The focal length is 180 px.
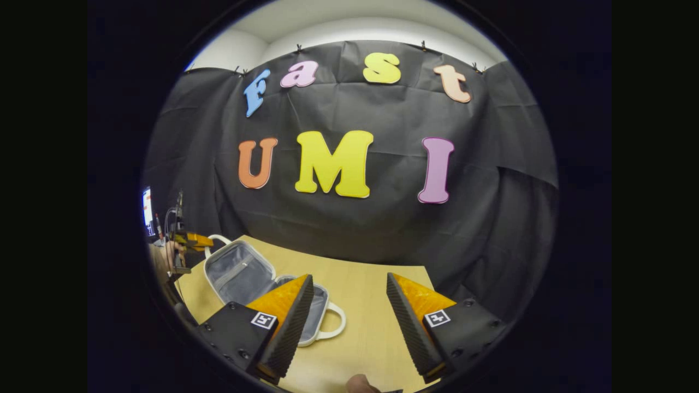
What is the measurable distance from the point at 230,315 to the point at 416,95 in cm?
94.0

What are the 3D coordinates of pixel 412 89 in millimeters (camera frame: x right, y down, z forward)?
(299, -639, 598)

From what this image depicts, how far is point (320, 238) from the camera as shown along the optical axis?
2.948 ft

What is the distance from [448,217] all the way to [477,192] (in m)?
0.204

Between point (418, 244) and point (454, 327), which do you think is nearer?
point (454, 327)

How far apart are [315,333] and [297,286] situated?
431 mm

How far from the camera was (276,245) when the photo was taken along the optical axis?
1002 millimetres

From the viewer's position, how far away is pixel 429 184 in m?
0.704

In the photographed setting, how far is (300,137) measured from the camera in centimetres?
77.3

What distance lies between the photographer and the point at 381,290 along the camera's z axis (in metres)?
0.682

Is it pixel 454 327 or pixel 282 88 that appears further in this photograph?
pixel 282 88

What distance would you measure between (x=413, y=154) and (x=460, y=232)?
0.474 m

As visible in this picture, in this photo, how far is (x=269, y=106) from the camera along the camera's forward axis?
30.64 inches

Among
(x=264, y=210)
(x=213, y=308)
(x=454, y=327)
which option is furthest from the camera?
(x=264, y=210)

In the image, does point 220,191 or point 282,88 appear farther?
point 220,191

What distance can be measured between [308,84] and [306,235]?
915mm

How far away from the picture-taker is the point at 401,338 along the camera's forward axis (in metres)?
0.426

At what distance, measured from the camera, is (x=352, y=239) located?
0.861 m

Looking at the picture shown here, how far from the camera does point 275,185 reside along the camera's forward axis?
35.01 inches

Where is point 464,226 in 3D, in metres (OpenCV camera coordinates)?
(0.563, 0.072, 0.725)

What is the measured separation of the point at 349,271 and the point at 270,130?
93.1 cm

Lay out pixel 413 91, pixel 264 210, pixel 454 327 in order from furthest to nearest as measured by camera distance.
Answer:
pixel 264 210
pixel 413 91
pixel 454 327

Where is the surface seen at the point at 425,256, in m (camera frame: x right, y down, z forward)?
(0.387, 0.243, 0.808)
